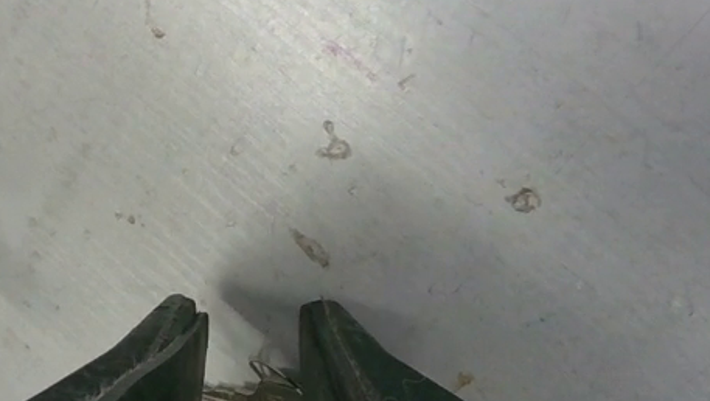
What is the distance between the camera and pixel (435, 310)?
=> 14.2 cm
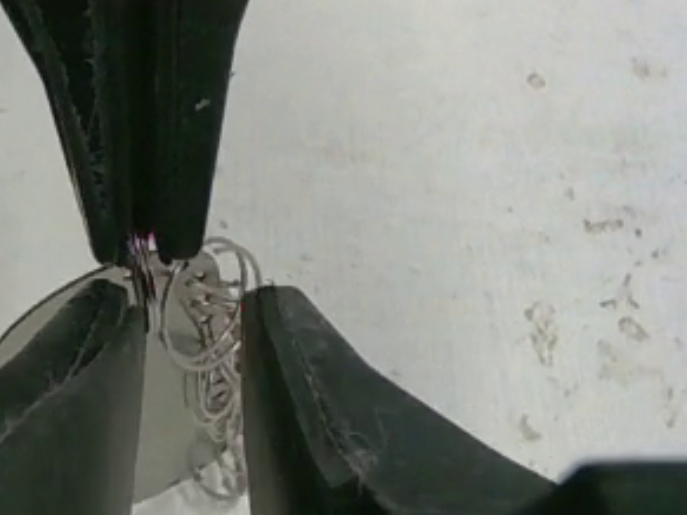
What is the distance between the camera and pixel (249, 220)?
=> 34.3 cm
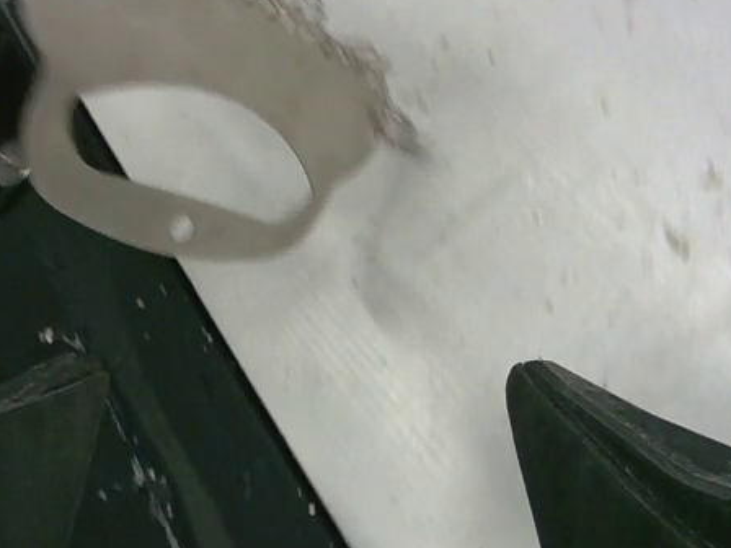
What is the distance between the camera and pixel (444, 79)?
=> 29.0 cm
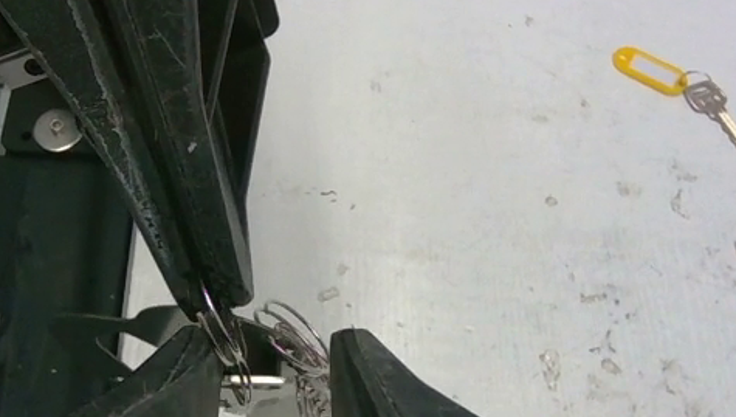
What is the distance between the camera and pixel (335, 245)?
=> 38.0 cm
